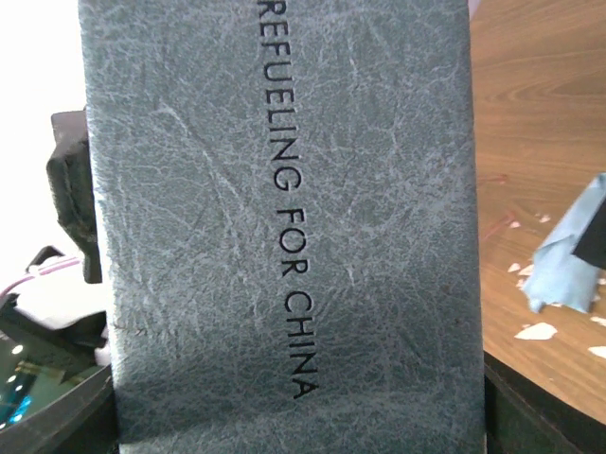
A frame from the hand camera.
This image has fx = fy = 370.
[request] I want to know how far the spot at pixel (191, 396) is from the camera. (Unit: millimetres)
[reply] 64 mm.
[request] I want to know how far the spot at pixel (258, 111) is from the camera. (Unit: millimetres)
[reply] 62 mm.
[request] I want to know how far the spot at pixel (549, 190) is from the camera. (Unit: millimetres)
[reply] 388 mm.
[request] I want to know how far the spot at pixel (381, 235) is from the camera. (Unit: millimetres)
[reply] 63 mm.
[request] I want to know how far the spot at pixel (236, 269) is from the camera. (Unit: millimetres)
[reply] 63 mm.
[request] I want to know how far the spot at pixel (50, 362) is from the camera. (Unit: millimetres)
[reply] 412 mm.
